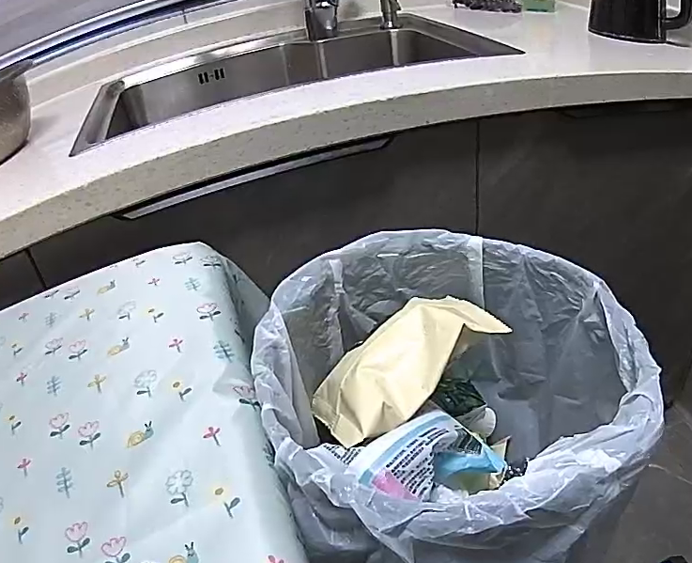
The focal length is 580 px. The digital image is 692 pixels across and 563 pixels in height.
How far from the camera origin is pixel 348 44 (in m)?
0.97

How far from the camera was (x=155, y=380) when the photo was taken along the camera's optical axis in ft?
1.21

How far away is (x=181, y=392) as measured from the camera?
1.158 feet

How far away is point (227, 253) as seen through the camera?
62.8cm

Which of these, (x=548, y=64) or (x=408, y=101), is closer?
(x=408, y=101)

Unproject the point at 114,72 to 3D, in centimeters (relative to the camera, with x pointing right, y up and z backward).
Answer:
(-42.9, 40.1, -97.5)

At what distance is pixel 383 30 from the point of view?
97.1cm

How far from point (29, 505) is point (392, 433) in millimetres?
233

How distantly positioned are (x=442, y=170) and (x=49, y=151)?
483 millimetres

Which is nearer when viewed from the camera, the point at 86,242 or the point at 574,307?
the point at 574,307

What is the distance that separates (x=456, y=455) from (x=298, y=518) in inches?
4.73

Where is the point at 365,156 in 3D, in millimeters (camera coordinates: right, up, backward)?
(19, 135, -620)

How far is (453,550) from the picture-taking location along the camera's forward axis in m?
0.26

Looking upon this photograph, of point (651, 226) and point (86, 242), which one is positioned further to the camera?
point (651, 226)

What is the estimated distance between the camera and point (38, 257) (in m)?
0.56

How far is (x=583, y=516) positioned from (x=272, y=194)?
0.45 metres

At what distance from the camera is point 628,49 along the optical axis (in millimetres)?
738

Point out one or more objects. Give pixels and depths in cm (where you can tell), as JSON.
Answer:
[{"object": "clear plastic bag", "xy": [468, 529]}, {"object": "blue-and-white printed packet", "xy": [411, 468], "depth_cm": 33.4}, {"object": "yellow paper wrapper", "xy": [392, 369], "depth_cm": 37.9}]
